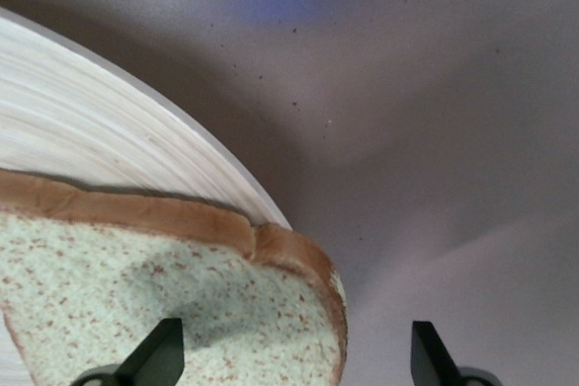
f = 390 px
gap between jaw tips and the plate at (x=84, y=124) in millimetres?
Answer: 112 millimeters
Give the lateral move that would center the gripper on the bread. Answer in millimetres.
Answer: 71 millimeters left
I want to point straight at the bread. In my camera view, up or down?
Answer: up
How far away from the viewer does the bread sit in millimetres?
Answer: 138 millimeters
